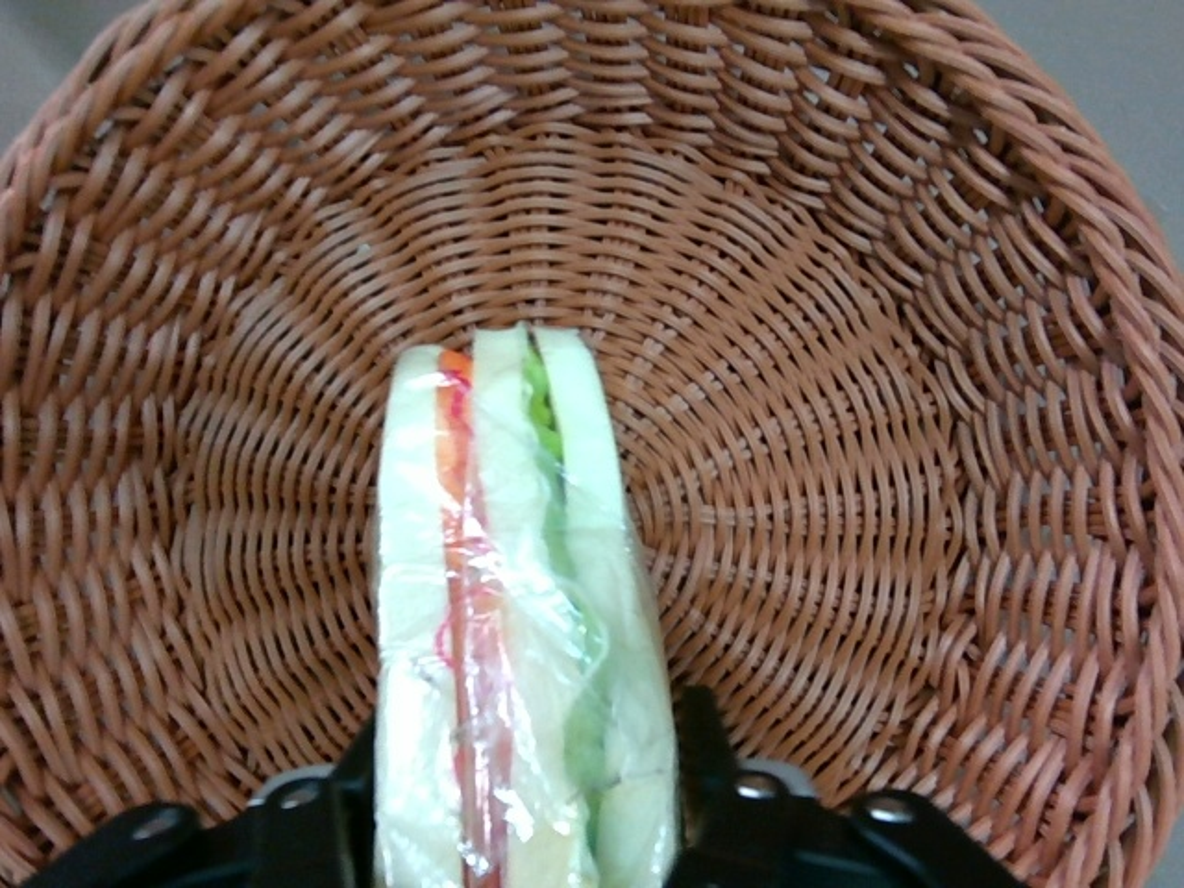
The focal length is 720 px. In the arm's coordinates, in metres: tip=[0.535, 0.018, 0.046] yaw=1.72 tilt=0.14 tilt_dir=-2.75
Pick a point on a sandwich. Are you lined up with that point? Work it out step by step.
Sandwich: at (520, 631)
Going straight down, the gripper lands at: (544, 684)
Offset right in the picture ≈ 0.001 m
Offset up in the picture ≈ 0.026 m
Picture right, in the arm's axes = (cos(yaw), sin(yaw)) = (cos(1.72), sin(1.72)) = (-0.149, 0.989)
Picture up, in the arm's axes = (-sin(yaw), cos(yaw)) = (-0.989, -0.149)
Move = offset right × picture right + offset up × picture up = 0.001 × (-0.149, 0.989) + 0.026 × (-0.989, -0.149) = (-0.026, -0.003) m
Goal = tip + move = (0.535, 0.018) + (-0.026, -0.003) = (0.509, 0.015) m
Distance to move = √((-0.026)² + (-0.003)²) = 0.026 m
Lined up (within 0.02 m)? 0.026 ≥ 0.02, so no
